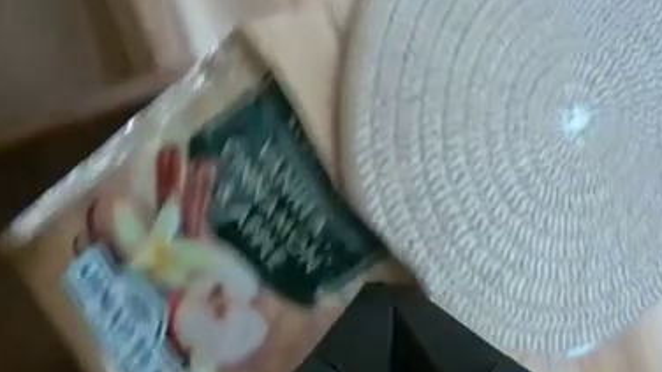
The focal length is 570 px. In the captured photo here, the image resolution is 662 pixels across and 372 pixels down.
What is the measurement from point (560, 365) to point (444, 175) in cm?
10.8

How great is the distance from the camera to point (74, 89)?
155mm

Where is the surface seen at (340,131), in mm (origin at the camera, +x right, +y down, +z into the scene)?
(3, -18, 187)

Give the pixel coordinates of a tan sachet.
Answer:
(191, 244)

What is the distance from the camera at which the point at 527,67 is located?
0.213 metres

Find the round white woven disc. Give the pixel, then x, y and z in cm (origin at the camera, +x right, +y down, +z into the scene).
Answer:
(543,106), at (8.1, -3.0, 21.8)

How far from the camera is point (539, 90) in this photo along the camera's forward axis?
0.216 m

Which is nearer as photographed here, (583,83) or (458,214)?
(458,214)

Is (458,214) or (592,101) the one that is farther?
(592,101)

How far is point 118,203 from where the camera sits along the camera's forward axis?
11.0 centimetres

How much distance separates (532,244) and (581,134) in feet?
0.159

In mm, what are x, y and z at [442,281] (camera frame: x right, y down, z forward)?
(40, 34, 203)

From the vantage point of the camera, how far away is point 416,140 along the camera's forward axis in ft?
0.640

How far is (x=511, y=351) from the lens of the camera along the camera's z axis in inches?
8.64

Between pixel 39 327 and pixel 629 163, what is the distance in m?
0.228

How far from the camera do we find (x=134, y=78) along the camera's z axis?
6.34 inches

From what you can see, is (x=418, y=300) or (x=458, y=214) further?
(x=458, y=214)

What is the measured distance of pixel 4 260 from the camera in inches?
5.90

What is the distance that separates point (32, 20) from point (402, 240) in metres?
0.128
